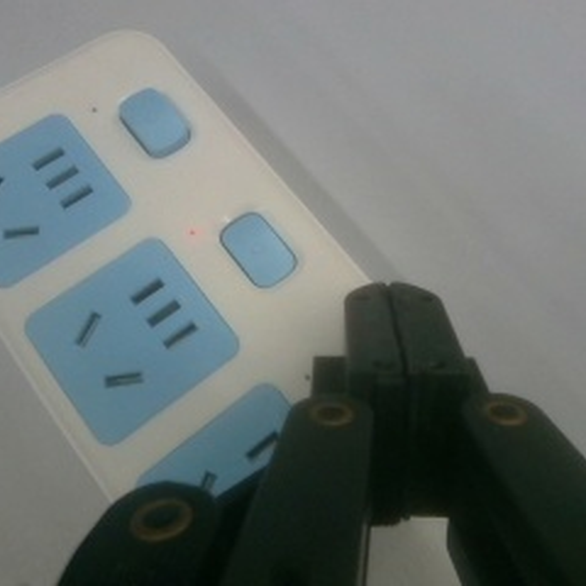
Of the two sideways gaps around the blue switch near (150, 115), is the gap to the left border the smaller one?
Options: no | yes
Answer:
yes
Trimming the image from the top edge downward, which of the blue switch or the power strip stays visible longer?
Options: the power strip | the blue switch
Answer:
the power strip
